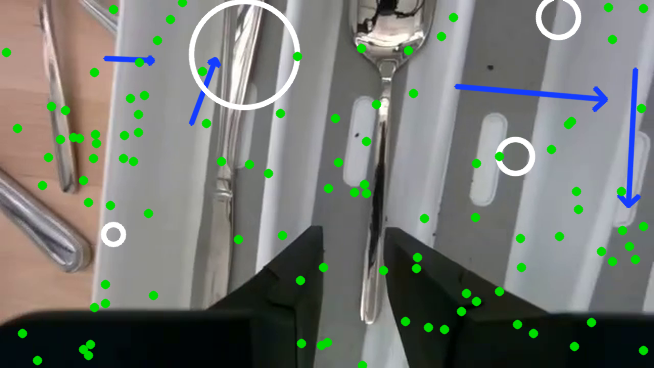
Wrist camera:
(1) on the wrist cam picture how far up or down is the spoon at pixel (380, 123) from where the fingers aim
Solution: up: 1.1 inches
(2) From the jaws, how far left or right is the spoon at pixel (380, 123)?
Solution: right: 0.6 inches
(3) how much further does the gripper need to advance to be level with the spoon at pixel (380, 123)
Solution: 2.4 inches
